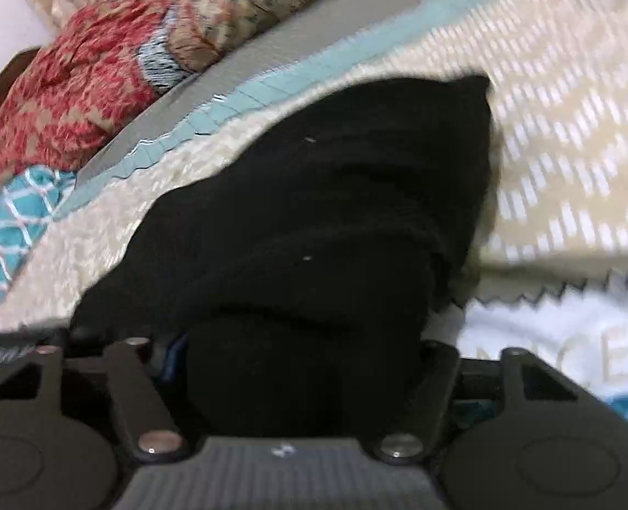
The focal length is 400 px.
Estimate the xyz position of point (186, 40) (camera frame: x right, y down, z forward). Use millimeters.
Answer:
(-219, -375, 622)

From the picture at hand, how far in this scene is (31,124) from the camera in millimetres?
805

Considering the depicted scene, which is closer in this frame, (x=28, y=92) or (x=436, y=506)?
(x=436, y=506)

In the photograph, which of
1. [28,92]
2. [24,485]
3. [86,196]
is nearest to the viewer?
[24,485]

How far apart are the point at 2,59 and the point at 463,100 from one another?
154.4 centimetres

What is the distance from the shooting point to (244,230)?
137mm

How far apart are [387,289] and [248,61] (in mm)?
540

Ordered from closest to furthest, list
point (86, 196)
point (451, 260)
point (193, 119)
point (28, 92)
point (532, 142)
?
point (451, 260)
point (532, 142)
point (193, 119)
point (86, 196)
point (28, 92)

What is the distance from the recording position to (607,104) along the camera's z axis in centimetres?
15.9

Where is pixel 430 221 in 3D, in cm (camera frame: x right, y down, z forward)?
(3.9, -1.1, 13.2)

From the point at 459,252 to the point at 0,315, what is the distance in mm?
711

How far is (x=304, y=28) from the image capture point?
1.698 ft

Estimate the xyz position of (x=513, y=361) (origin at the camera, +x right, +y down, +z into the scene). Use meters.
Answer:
(0.045, 0.024, 0.083)

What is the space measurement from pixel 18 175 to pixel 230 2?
0.64m

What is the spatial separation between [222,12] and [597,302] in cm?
67.1

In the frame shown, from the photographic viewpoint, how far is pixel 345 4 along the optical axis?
1.616 ft

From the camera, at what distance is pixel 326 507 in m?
0.05

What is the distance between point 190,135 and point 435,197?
16.75 inches

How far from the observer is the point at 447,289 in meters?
0.15

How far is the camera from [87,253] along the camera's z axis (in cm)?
43.1

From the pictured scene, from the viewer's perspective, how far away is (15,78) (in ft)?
3.22

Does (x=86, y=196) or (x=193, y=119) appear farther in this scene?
(x=86, y=196)

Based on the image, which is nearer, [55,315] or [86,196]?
[55,315]
